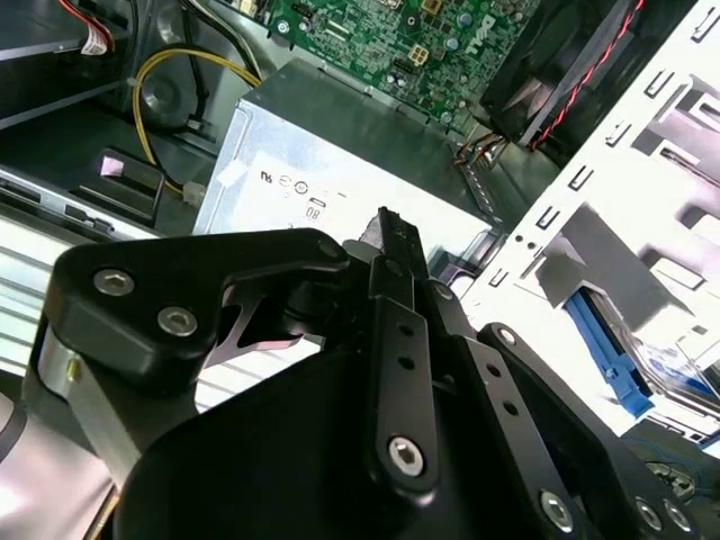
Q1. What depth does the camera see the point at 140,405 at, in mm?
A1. 68

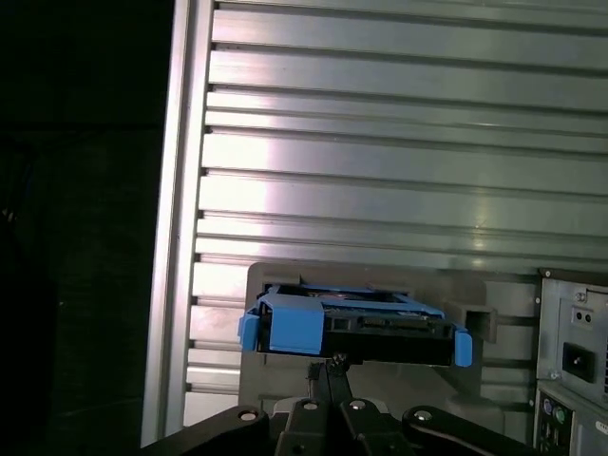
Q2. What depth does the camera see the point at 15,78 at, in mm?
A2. 1169

